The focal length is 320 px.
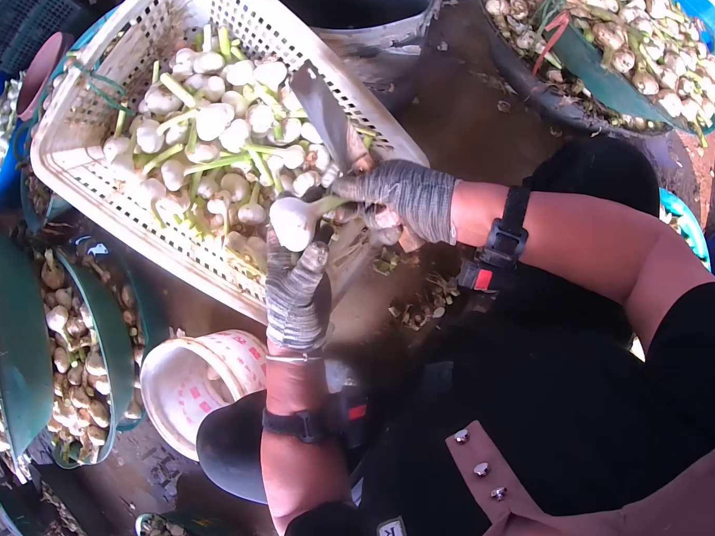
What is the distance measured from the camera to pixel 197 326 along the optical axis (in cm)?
80.3

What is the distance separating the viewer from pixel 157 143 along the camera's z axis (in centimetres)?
40.4

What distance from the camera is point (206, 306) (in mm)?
839

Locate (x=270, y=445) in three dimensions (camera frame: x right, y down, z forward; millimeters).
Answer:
(-96, 190, 300)

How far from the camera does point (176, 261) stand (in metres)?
0.368

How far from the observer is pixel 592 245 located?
0.771ft

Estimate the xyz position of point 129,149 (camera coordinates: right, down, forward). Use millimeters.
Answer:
(-363, -184, 388)

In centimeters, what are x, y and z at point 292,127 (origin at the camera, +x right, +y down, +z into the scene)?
(-11.2, -23.6, 50.0)

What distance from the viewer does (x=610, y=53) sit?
0.933 ft

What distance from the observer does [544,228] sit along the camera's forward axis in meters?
0.257

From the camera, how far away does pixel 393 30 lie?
1.194 ft

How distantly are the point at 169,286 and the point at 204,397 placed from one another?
33.0cm

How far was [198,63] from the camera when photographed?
0.425 meters
